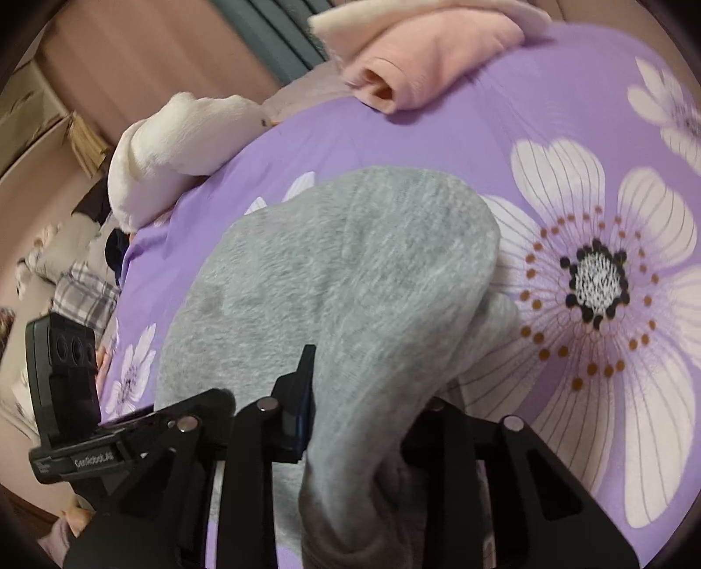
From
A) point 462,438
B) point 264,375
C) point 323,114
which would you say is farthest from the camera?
point 323,114

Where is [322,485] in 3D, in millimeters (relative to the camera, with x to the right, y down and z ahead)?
(-9, 59, 64)

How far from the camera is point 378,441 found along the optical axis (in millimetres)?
69

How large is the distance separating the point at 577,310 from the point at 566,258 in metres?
0.032

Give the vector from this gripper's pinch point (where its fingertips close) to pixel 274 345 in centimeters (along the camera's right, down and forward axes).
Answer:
(-4.2, -0.5, 1.0)

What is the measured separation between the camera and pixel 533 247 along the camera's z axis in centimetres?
12.9

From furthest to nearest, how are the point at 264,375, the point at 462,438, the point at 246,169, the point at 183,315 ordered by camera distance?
the point at 246,169 > the point at 183,315 > the point at 264,375 > the point at 462,438

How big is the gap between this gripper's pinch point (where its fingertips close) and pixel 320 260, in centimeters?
5.5

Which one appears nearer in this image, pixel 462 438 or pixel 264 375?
pixel 462 438

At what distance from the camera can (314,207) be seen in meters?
0.164

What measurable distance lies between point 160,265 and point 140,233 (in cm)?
10.2

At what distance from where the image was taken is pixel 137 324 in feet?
1.368

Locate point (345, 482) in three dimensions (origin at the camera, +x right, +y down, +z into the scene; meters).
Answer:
(-0.002, 0.057, 0.063)

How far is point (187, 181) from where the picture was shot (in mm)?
412

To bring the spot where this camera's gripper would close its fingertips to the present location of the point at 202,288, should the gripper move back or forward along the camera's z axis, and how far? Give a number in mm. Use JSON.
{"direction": "forward", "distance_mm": 57}

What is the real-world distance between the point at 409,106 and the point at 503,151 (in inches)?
3.97

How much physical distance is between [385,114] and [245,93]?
1040 millimetres

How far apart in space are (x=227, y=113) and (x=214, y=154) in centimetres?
6.9

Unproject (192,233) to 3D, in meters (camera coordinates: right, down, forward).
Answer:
(-0.275, -0.091, 0.403)

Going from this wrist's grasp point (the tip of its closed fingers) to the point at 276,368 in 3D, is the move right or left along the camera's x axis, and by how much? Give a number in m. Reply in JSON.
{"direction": "left", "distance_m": 0.040}

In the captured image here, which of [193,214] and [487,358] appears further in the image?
[193,214]

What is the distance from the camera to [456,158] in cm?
18.6

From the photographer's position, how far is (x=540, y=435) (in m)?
0.080

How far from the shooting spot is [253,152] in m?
0.343

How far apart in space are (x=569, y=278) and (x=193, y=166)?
470 millimetres

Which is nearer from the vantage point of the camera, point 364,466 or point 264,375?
point 364,466

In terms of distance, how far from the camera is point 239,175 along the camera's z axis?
13.79 inches
